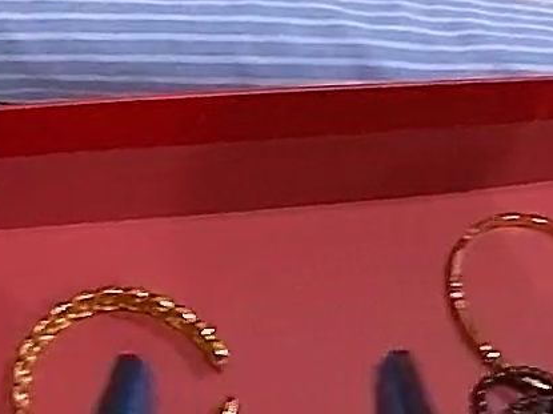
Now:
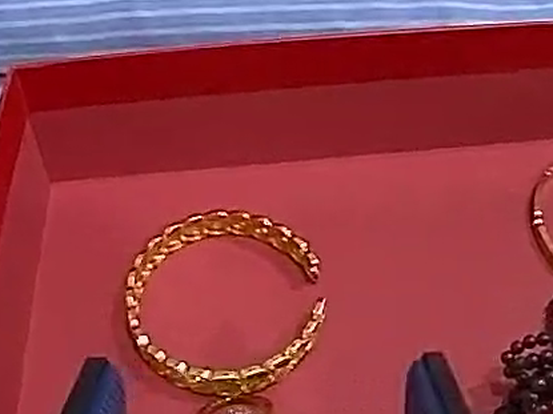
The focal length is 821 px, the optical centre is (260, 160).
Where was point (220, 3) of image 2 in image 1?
[108, 27]
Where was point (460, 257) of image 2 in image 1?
[376, 335]
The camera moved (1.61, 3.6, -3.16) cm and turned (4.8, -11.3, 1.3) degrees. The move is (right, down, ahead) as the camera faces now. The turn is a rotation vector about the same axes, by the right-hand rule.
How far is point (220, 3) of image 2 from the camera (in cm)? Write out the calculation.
In image 1: (108, 27)
Lens distortion: small
With the camera's turn undone = (108, 27) rotated by (-4.8, 11.3, -1.3) degrees = (270, 100)
Parallax in y = 100 - 3 = 97 px
Pixels from centre = 100 - 160 = -60 px
Depth = (focal length × move down - pixels from centre × move ahead) / parallax = (821 × 3.6 - (-60) × (-3.16)) / 97 = (2955.6 - 189.6) / 97 = 2766 / 97 = 28.5 cm
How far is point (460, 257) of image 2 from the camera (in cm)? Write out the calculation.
In image 1: (376, 335)
Lens distortion: small
With the camera's turn undone = (376, 335) rotated by (-4.8, 11.3, -1.3) degrees = (558, 415)
Parallax in y = 415 - 257 = 158 px
Pixels from centre = 415 - 160 = 255 px
Depth = (focal length × move down - pixels from centre × move ahead) / parallax = (821 × 3.6 - 255 × (-3.16)) / 158 = (2955.6 - (-805.8)) / 158 = 3761.4 / 158 = 23.8 cm
